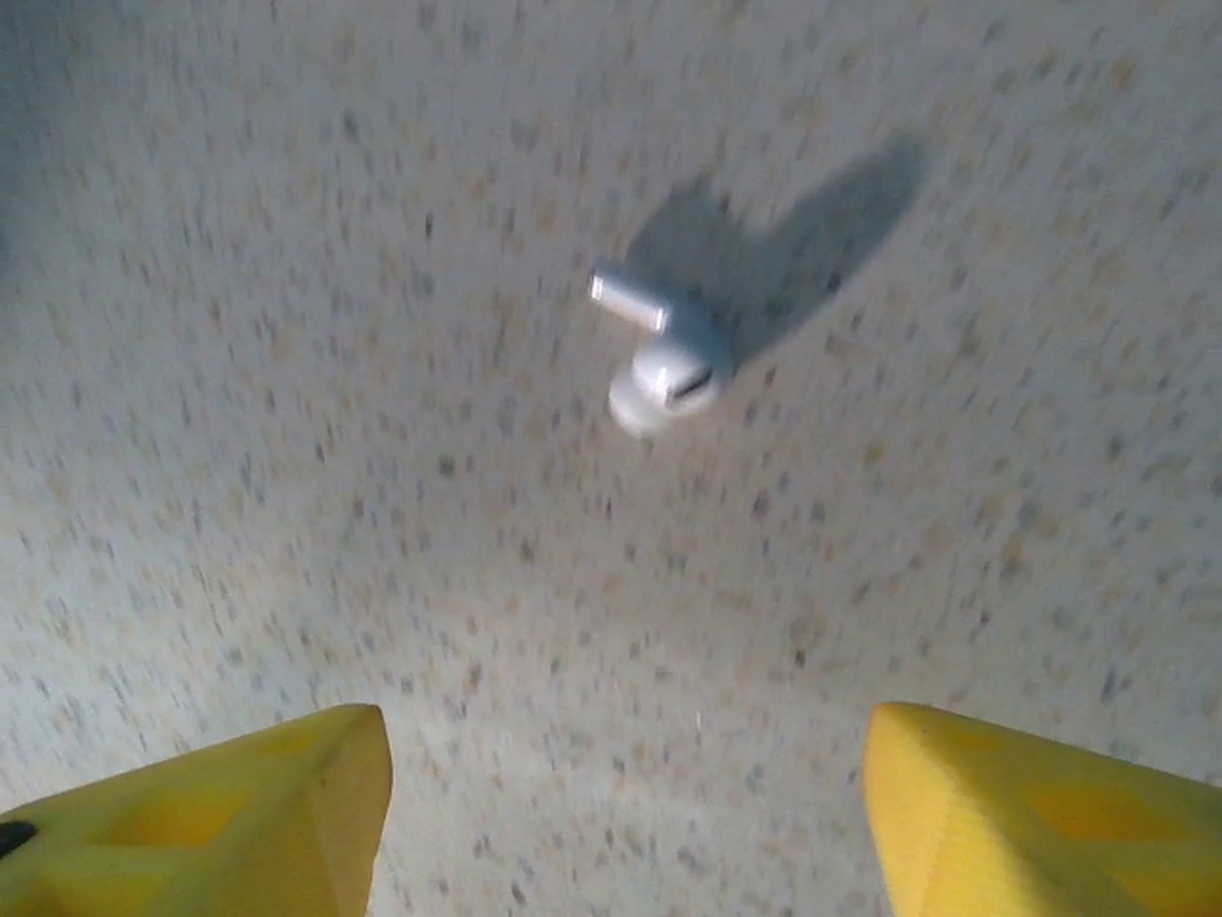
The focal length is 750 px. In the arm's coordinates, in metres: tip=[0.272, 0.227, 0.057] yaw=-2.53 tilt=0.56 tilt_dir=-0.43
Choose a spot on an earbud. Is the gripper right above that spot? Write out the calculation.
Earbud: pixel (680, 367)
Where the gripper would land: (699, 660)
Error right in the picture: about 0.000 m
Error up in the picture: about 0.051 m
Picture right, in the arm's axes = (cos(yaw), sin(yaw)) = (cos(-2.53), sin(-2.53)) = (-0.819, -0.574)
Picture up, in the arm's axes = (-sin(yaw), cos(yaw)) = (0.574, -0.819)
Move = error right * picture right + error up * picture up = 0.000 * (-0.819, -0.574) + 0.051 * (0.574, -0.819) = (0.029, -0.042) m
Goal = tip + move = (0.272, 0.227) + (0.029, -0.042) = (0.301, 0.185) m
Distance to move = sqrt(0.029^2 + (-0.042)^2) = 0.051 m
Lined up (within 0.02 m)? 0.051 >= 0.02, so no
